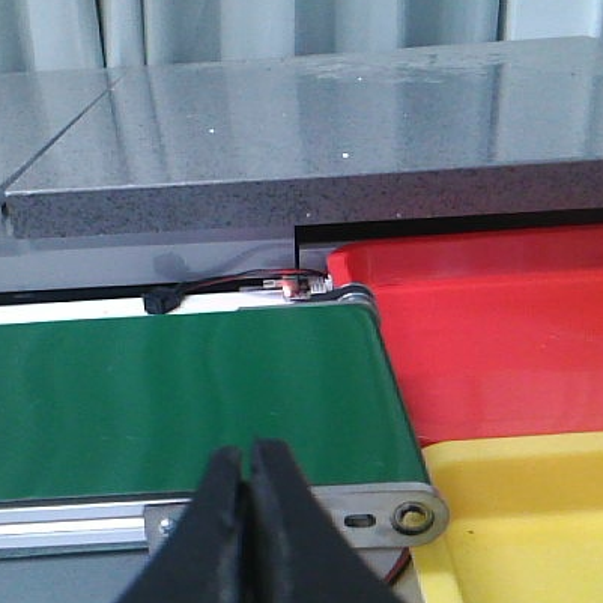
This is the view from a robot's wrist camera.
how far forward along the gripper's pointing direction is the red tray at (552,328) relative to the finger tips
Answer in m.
0.360 m
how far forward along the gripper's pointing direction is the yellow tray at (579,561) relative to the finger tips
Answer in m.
0.157 m
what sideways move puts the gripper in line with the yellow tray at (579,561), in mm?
Right: 142 mm
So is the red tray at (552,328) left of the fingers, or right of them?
Right
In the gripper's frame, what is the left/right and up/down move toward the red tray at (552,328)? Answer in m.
Right: 0.208 m; down: 0.122 m
